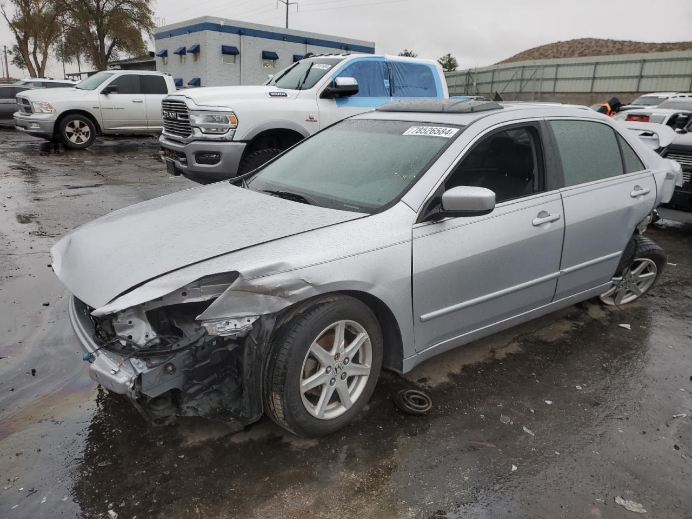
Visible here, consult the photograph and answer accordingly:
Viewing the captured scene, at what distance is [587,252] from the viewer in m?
3.78

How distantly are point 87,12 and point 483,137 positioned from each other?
140ft

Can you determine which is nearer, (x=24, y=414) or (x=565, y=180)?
(x=24, y=414)

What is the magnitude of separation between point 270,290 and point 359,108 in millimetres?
6368

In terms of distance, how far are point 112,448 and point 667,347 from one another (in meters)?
3.86

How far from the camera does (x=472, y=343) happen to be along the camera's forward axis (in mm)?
3943

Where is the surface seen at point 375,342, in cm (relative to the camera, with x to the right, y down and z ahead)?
(16, 44, 282)

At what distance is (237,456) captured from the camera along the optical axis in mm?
2635

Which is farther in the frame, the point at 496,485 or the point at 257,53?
the point at 257,53

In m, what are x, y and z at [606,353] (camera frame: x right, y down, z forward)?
(1.91, 0.69, 3.88)

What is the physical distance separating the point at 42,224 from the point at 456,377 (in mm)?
5738

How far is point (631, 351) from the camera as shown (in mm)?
3916

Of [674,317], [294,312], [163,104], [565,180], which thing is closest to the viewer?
[294,312]

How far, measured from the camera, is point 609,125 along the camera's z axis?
13.6 feet

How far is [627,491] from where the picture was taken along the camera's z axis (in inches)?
98.5

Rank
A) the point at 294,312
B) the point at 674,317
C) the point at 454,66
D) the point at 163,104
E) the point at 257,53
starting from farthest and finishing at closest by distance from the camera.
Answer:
the point at 454,66 > the point at 257,53 > the point at 163,104 > the point at 674,317 > the point at 294,312

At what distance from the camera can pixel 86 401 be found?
305 centimetres

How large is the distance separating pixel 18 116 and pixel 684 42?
8244cm

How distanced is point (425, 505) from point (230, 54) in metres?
31.6

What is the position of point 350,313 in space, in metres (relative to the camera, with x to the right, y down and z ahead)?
(0.02, 0.27, 2.63)

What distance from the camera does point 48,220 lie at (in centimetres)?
689

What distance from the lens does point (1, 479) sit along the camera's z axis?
2432 mm

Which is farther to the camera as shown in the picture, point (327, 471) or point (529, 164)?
point (529, 164)
